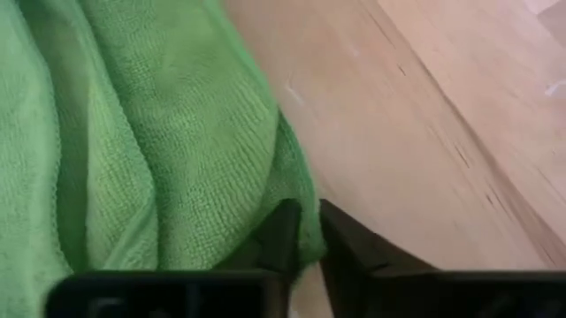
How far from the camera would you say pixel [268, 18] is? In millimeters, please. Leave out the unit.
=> 126
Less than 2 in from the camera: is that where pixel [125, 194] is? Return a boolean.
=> False
